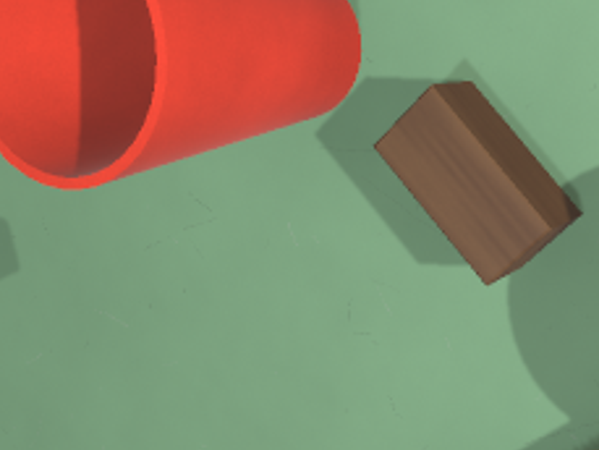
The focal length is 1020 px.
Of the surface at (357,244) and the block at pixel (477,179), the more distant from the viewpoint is the surface at (357,244).
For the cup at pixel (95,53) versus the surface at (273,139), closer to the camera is the cup at pixel (95,53).
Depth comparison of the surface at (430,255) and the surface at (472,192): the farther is the surface at (430,255).
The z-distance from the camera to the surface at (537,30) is 0.302 metres.
